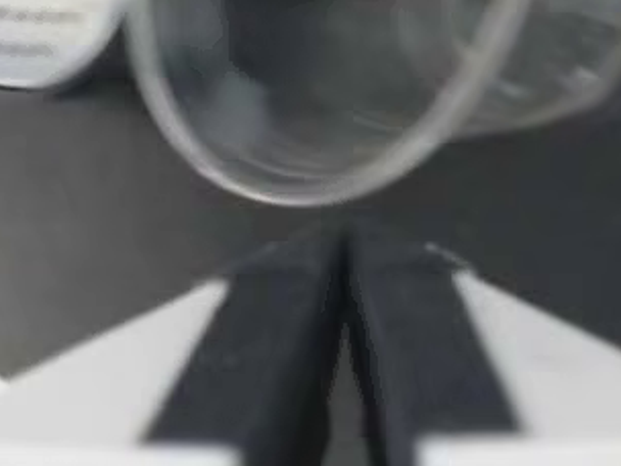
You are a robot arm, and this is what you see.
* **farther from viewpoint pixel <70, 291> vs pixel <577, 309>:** pixel <70, 291>
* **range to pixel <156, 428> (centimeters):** 7.3
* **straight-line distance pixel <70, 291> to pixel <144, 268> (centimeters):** 3.4
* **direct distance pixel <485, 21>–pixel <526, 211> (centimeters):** 4.0
